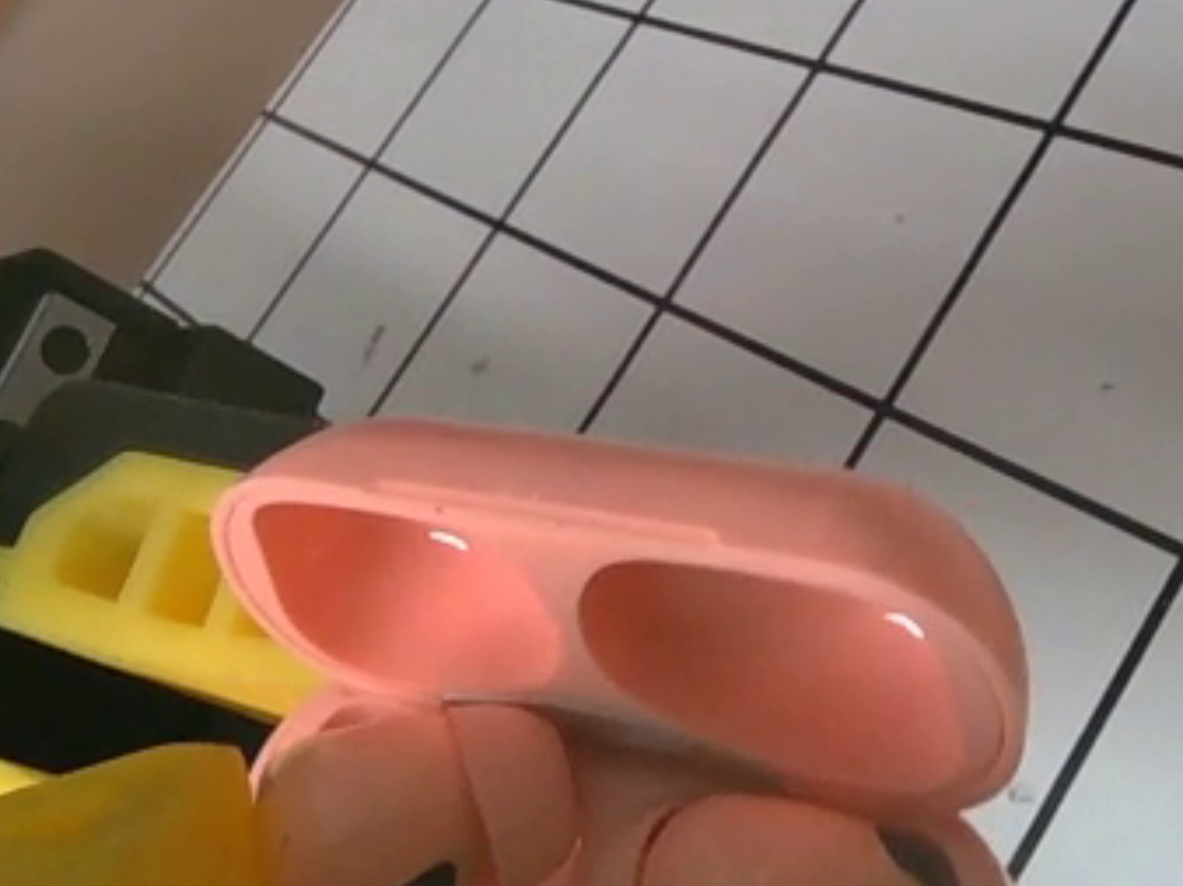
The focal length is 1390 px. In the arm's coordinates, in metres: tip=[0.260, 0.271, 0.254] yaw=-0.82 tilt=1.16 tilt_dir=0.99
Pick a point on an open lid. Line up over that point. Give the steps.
Open lid: at (638, 618)
Where the gripper would land: (768, 808)
Offset right in the image: about -0.002 m
Offset up in the image: about 0.010 m
Image right, in the arm's axes = (cos(yaw), sin(yaw)) = (cos(-0.82), sin(-0.82)) = (0.682, -0.731)
Image up, in the arm's axes = (-sin(yaw), cos(yaw)) = (0.731, 0.682)
Move = offset right * image right + offset up * image up = -0.002 * (0.682, -0.731) + 0.010 * (0.731, 0.682) = (0.006, 0.008) m
New position = tip + move = (0.260, 0.271) + (0.006, 0.008) = (0.266, 0.279) m
Distance to move = sqrt(0.006^2 + 0.008^2) = 0.010 m
Lined up already (within 0.02 m)? 0.010 < 0.02, so yes
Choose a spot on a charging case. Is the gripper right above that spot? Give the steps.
Charging case: at (803, 653)
Where the gripper would land: (768, 808)
Offset right in the image: about 0.008 m
Offset up in the image: about 0.007 m
Image right, in the arm's axes = (cos(yaw), sin(yaw)) = (cos(-0.82), sin(-0.82)) = (0.682, -0.731)
Image up, in the arm's axes = (-sin(yaw), cos(yaw)) = (0.731, 0.682)
Move = offset right * image right + offset up * image up = 0.008 * (0.682, -0.731) + 0.007 * (0.731, 0.682) = (0.011, -0.001) m
New position = tip + move = (0.260, 0.271) + (0.011, -0.001) = (0.271, 0.270) m
Distance to move = sqrt(0.011^2 + (-0.001)^2) = 0.011 m
Lined up (within 0.02 m)? 0.011 < 0.02, so yes
